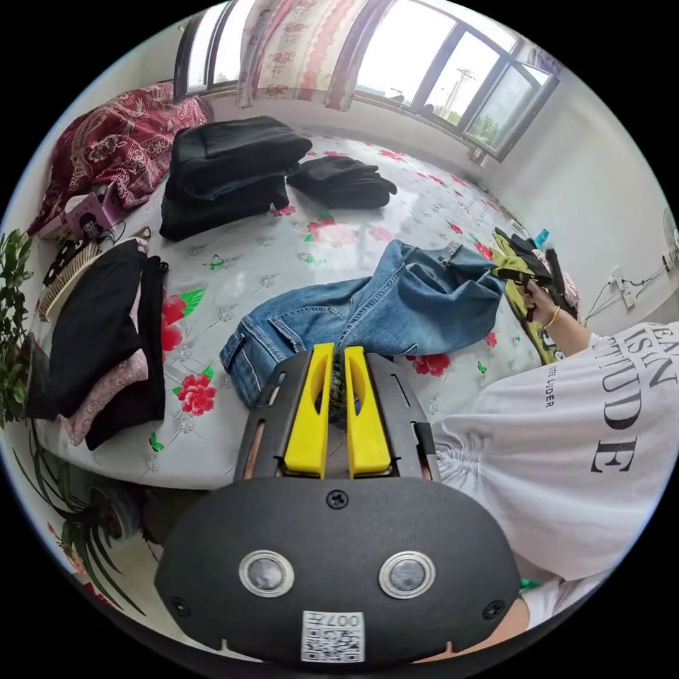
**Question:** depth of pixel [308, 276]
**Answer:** 46.0 cm

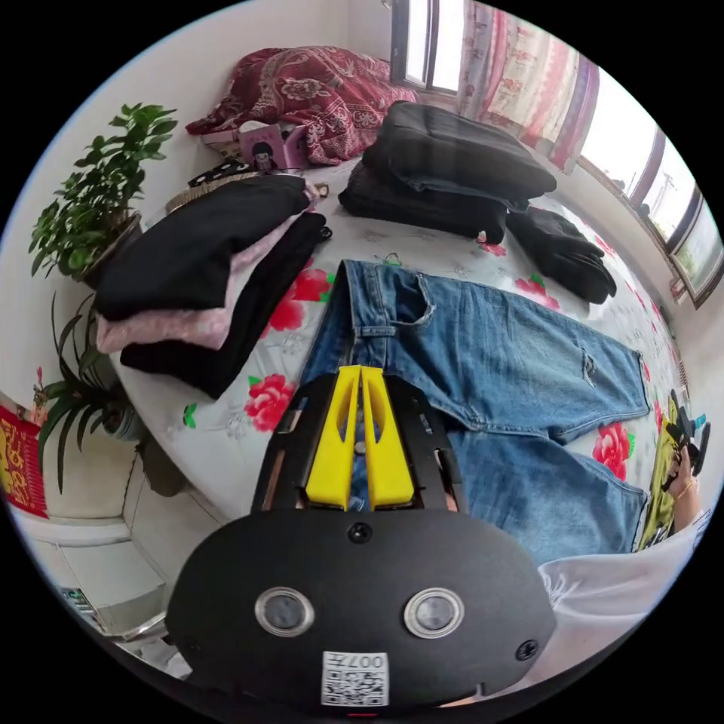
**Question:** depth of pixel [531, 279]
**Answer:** 38.9 cm

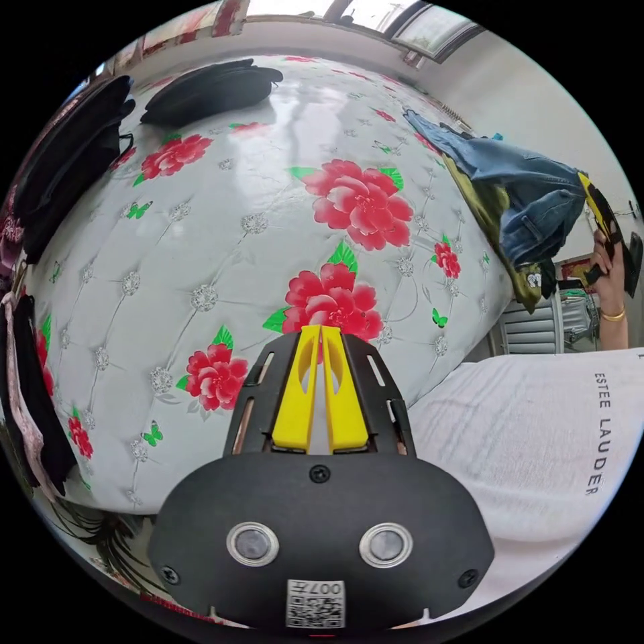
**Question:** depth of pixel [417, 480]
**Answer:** 4.2 cm

